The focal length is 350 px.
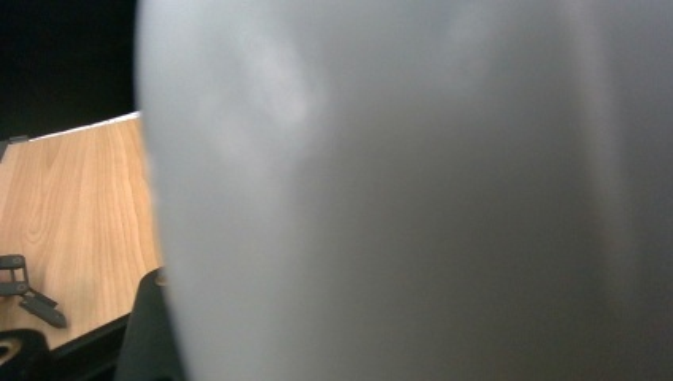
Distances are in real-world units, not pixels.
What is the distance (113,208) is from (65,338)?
14.2cm

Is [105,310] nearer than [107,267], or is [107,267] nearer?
[105,310]

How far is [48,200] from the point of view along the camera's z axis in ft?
1.293

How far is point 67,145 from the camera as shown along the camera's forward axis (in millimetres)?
456

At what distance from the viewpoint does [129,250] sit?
0.353 meters

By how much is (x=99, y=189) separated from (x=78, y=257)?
0.094 m

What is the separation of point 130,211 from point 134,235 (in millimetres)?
36

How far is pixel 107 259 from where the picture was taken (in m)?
0.345

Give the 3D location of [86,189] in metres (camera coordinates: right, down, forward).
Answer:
(-0.295, 0.000, 0.406)

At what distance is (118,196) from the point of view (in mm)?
400

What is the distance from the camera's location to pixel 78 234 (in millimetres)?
365

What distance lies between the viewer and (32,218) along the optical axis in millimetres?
377

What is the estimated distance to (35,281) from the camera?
12.93 inches

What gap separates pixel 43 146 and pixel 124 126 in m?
0.100

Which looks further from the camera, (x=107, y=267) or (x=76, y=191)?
(x=76, y=191)

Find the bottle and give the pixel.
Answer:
[411, 191]

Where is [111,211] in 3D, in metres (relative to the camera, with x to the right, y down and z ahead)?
(-0.251, 0.024, 0.384)
